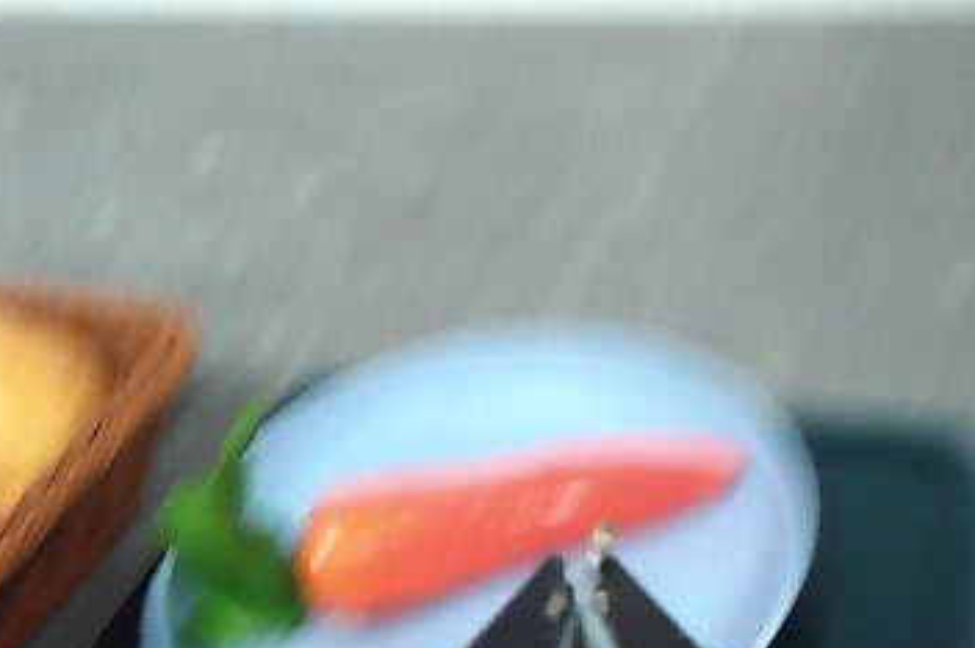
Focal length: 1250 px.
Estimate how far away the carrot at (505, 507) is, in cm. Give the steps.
True size ~ 14.5 cm
Edge pixels: (295, 568), (732, 443)
Size in the image = sqrt((732 - 295)**2 + (568 - 443)**2) = 455 px
Distance from the camera = focal length * true size / size in the image = 1250 * 14.5 / 455 = 39.8 cm
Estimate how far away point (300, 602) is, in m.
0.38
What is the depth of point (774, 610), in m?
0.34
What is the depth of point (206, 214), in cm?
64.5
